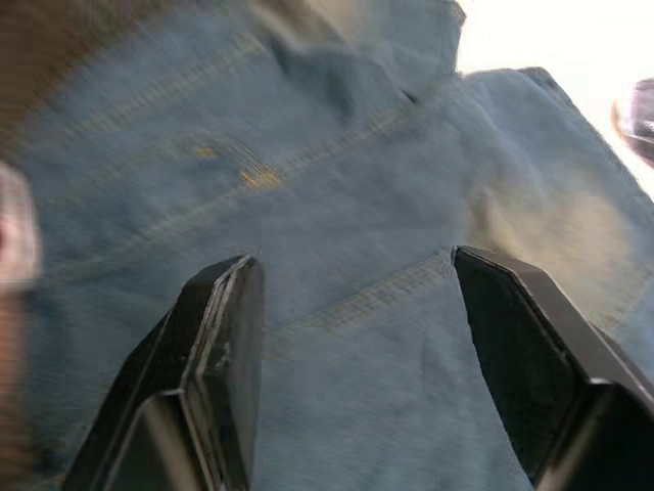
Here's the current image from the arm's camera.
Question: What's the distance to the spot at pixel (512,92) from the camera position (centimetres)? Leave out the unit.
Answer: 32.4

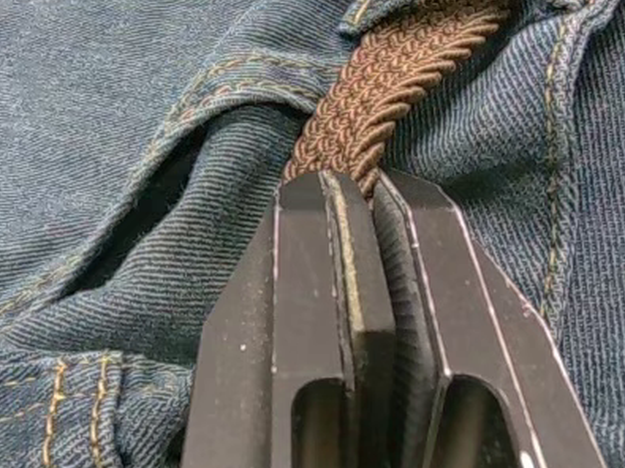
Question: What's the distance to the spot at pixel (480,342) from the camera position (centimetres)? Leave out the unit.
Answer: 6.1

